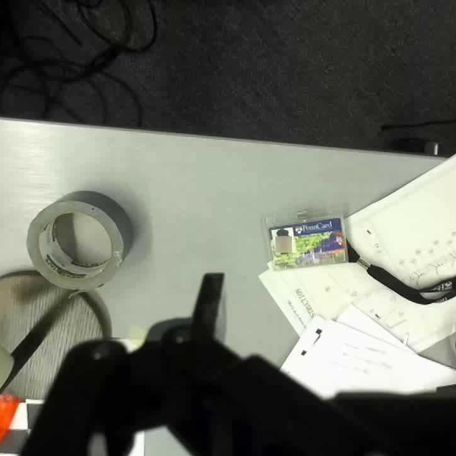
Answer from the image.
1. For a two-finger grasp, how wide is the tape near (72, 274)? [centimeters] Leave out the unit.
11.1
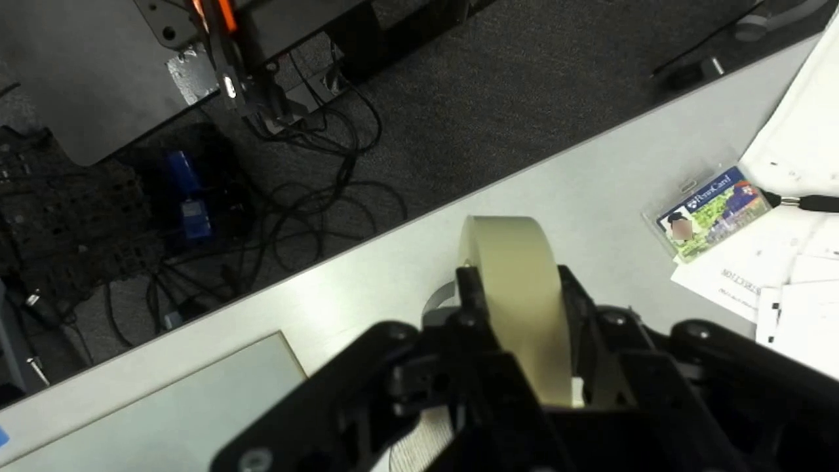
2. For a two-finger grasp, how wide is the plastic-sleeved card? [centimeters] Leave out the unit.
5.6
